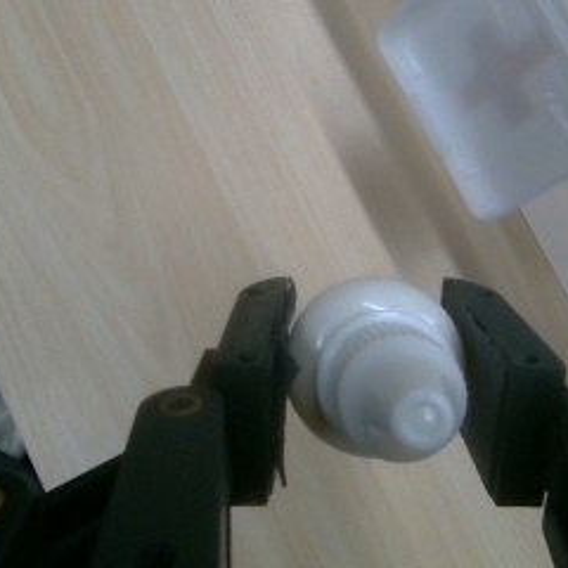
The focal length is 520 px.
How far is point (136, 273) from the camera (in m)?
0.200
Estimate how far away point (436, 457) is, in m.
0.199
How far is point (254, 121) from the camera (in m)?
0.207
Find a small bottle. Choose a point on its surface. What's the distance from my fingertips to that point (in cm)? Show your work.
Where the fingertips would meet: pixel (356, 313), depth ≈ 11.2 cm
Small bottle: pixel (377, 394), depth ≈ 7.3 cm
Forward = object depth - fingertip depth = 7.3 - 11.2 = -3.9 cm
Right of the fingertips ≈ 0.0 cm
Down from the fingertips ≈ 0.9 cm
Straight-line distance = √(forward² + right² + down²) = √((-3.9)² + 0.0² + 0.9²) = 4.0 cm
